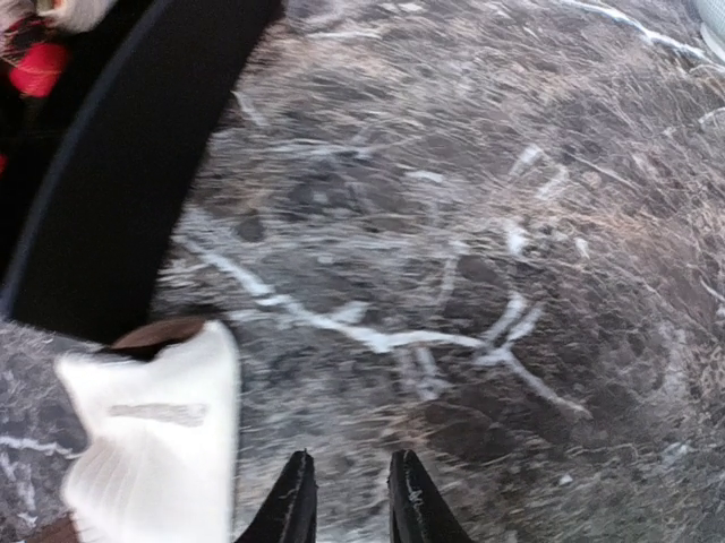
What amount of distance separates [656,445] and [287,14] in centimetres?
31.4

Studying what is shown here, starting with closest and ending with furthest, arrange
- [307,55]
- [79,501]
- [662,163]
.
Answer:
[79,501] → [662,163] → [307,55]

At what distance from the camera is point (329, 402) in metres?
0.142

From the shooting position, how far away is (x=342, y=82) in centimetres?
18.9

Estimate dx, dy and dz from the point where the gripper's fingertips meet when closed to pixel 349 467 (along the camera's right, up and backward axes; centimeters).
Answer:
(-0.1, -2.1, -4.0)

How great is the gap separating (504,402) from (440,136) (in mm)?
120

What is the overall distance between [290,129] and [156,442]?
0.523 feet

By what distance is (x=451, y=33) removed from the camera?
0.632 feet

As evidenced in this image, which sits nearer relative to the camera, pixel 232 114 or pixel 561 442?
pixel 561 442

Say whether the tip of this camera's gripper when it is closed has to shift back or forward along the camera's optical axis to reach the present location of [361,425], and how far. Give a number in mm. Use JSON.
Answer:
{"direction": "forward", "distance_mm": 44}

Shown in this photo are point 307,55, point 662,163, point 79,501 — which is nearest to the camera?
point 79,501

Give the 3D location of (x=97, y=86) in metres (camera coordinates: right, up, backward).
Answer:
(-0.093, 0.068, -0.110)

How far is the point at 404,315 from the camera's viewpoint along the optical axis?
148mm

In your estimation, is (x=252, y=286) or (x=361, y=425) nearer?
(x=361, y=425)

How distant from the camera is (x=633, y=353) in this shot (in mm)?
129

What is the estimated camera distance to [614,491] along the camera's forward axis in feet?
0.373

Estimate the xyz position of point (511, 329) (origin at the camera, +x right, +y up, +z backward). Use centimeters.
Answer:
(6.2, -2.2, -14.1)

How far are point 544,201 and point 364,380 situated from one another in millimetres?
108

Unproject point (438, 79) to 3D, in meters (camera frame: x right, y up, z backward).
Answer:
(0.045, 0.100, -0.182)

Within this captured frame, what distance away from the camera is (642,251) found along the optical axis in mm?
141

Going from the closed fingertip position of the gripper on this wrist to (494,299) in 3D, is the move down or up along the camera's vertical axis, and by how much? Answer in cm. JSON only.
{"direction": "up", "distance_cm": 4.1}

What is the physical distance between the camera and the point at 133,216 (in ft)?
0.469

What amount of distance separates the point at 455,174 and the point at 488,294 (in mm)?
55

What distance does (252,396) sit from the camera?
0.146 m

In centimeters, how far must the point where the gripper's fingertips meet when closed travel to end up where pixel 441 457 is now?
5.2

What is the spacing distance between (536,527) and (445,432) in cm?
5.6

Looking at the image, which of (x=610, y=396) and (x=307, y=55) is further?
(x=307, y=55)
